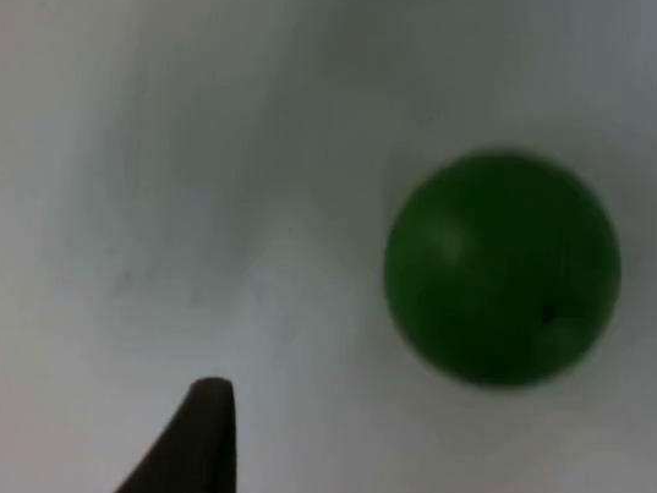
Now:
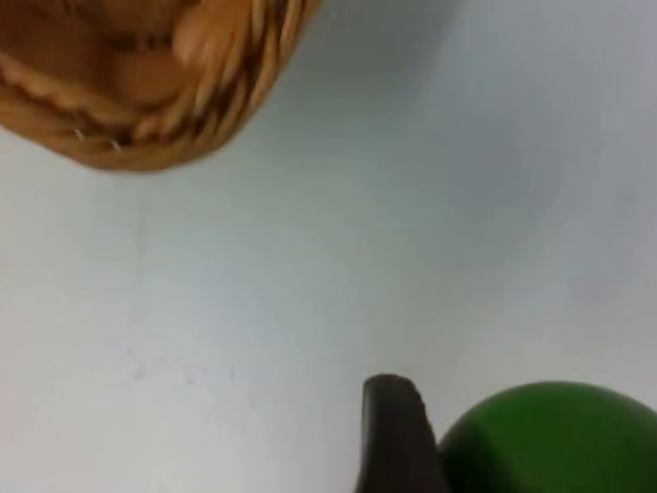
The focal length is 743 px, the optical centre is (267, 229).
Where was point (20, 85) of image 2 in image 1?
out of view
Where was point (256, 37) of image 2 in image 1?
out of view
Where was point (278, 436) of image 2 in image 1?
[311, 379]
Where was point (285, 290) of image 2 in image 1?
[337, 178]
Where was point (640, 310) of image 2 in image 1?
out of view
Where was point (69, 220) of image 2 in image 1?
[27, 50]
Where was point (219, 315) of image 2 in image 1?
[241, 207]
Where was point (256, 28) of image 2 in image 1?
out of view
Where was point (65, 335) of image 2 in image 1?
[18, 220]
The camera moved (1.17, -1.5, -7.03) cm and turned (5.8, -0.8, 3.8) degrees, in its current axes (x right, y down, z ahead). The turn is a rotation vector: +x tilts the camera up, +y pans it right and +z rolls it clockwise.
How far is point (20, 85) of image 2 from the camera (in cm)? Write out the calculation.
Same point in image 1: out of view, so can't triangulate
Estimated depth ≈ 16.3 cm
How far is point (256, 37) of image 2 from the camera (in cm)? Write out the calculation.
Same point in image 1: out of view, so can't triangulate
Estimated depth ≈ 16.5 cm
